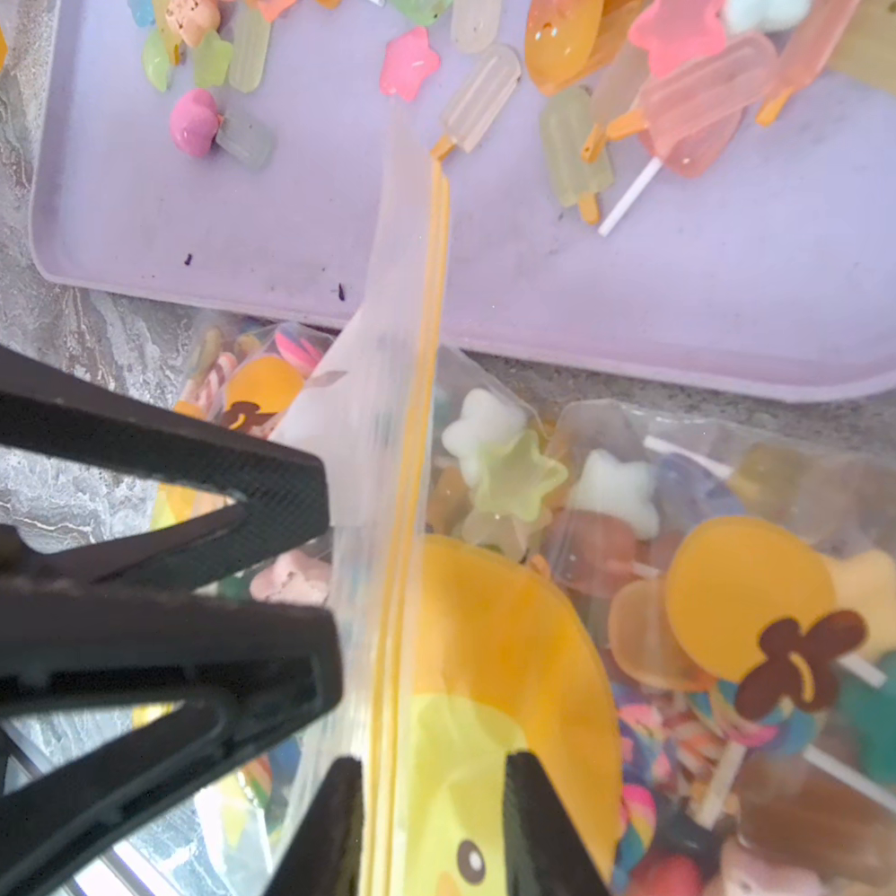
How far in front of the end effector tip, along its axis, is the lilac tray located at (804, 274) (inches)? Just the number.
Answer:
2.9
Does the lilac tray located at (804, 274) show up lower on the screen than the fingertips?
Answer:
no
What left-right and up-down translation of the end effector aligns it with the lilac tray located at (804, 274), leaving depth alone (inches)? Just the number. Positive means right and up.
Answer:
[+3.3, +2.3]
